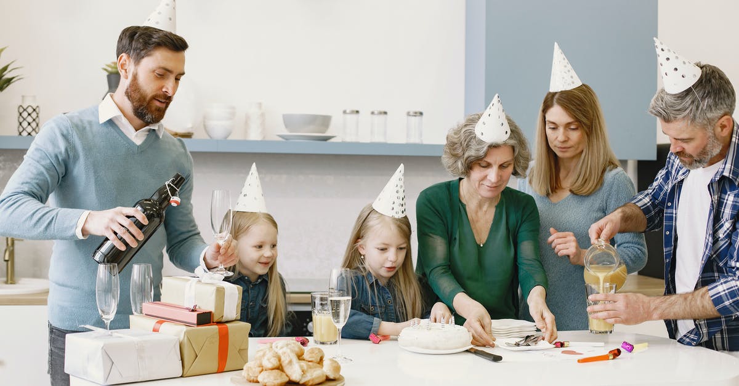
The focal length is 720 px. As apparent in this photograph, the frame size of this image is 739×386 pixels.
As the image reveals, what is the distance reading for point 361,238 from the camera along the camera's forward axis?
7.68 feet

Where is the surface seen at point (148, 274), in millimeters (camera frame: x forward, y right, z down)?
(1680, -514, 190)

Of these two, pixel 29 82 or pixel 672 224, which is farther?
pixel 29 82

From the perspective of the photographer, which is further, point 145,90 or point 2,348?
point 2,348

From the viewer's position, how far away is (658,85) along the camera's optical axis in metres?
3.85

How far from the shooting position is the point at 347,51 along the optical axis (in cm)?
364

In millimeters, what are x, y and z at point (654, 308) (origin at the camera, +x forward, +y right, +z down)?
(1866, 735, 299)

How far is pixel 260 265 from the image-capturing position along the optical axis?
2297mm

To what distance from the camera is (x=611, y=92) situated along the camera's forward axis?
3426 mm

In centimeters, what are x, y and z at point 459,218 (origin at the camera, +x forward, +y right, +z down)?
(223, 28, 8)

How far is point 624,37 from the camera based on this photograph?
341cm

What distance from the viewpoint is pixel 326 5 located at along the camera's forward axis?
3619mm

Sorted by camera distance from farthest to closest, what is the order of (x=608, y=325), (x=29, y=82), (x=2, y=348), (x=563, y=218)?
(x=29, y=82), (x=2, y=348), (x=563, y=218), (x=608, y=325)

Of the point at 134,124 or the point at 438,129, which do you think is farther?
the point at 438,129

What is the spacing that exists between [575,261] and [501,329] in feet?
1.40

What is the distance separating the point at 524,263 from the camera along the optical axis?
2.18m

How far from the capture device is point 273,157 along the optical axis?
3.62 meters

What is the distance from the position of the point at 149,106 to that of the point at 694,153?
4.88ft

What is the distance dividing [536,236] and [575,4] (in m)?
1.59

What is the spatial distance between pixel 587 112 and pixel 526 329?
78 centimetres

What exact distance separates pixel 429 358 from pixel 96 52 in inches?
98.0

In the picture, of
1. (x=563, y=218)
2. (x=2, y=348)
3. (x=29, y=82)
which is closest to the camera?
(x=563, y=218)

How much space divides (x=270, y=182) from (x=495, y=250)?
1.69 metres
